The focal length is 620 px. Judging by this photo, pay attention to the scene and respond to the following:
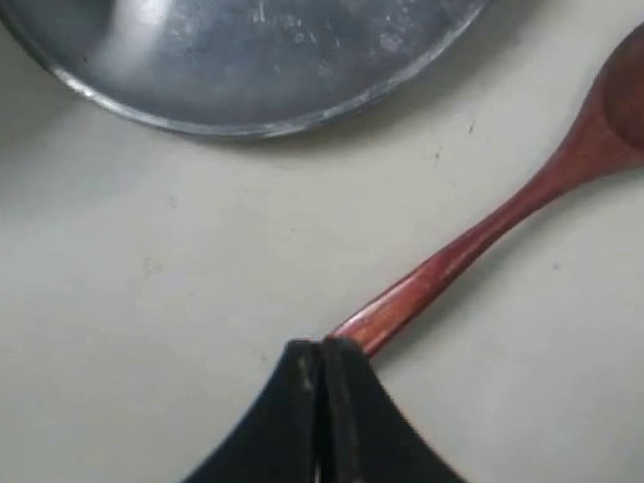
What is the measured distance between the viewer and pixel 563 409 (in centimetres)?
20.4

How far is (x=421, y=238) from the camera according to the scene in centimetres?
20.8

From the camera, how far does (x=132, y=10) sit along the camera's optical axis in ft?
0.712

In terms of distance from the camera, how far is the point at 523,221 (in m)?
0.203

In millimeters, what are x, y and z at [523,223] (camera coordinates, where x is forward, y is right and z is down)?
(203, 66, -6)

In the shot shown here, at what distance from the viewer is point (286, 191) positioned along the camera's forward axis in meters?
0.214

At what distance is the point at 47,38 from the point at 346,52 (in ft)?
0.337

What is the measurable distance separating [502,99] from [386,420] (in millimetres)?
144

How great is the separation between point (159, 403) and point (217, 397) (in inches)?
0.84

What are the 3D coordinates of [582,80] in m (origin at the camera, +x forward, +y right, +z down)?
(0.199, 0.083, -0.052)

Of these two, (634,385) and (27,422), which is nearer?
(634,385)

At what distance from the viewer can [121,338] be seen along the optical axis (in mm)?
224

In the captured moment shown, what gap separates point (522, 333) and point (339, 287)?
6.1 cm

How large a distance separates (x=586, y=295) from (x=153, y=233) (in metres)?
0.147

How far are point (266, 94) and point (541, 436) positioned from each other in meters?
0.143

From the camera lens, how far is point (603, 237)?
0.200m

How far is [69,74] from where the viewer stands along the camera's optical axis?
0.213 meters

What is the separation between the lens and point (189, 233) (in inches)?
8.64

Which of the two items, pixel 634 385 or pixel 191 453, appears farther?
pixel 191 453

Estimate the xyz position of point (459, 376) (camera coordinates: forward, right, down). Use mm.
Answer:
(208, 45, 44)
